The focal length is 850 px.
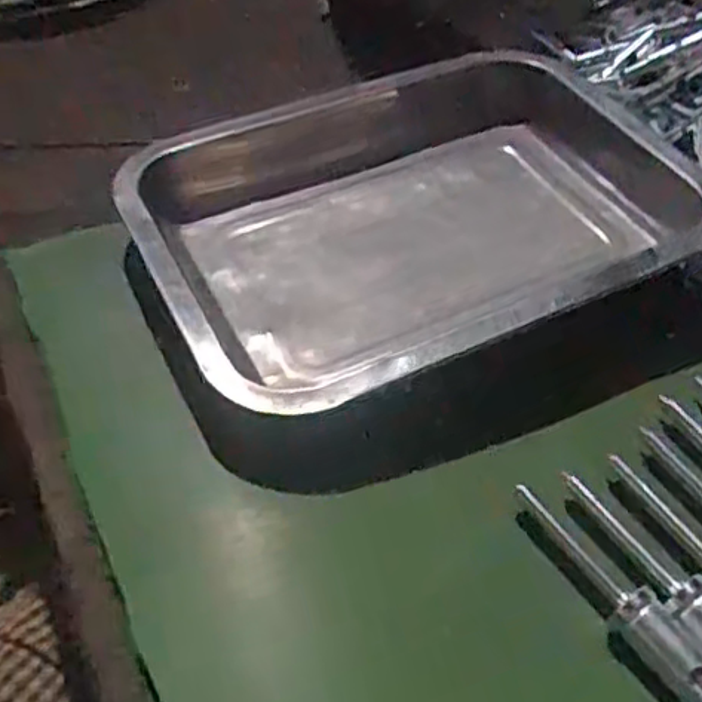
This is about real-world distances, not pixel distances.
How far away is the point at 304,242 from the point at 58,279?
0.126m

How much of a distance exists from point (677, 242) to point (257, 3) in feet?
1.187

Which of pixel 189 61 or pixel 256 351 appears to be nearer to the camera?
pixel 256 351

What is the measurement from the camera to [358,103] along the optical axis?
0.455 metres

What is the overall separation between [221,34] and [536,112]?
254 mm

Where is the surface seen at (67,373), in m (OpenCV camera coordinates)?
(-0.157, 0.012, 0.483)

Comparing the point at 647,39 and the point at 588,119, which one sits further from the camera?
the point at 647,39

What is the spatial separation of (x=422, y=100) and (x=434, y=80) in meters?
0.012

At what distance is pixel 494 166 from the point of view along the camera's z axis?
1.505 feet

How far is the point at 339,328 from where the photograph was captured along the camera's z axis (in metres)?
0.392

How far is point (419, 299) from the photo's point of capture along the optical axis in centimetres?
40.3

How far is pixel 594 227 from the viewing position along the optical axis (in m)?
0.422

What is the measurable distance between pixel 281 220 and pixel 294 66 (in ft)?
0.833

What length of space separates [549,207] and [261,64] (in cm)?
30.1

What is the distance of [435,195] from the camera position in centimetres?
44.8

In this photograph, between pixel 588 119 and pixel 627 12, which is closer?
pixel 588 119

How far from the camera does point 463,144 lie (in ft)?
1.554

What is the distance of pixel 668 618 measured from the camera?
28.9 cm

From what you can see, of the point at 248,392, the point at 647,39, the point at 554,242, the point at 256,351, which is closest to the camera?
the point at 248,392

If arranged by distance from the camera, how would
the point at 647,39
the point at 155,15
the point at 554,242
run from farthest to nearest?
the point at 155,15
the point at 647,39
the point at 554,242

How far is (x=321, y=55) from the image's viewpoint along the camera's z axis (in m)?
0.637

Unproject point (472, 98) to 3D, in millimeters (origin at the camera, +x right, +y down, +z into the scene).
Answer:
(68, -141, 470)

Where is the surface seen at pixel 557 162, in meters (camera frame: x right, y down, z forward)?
(0.113, -0.103, 0.457)
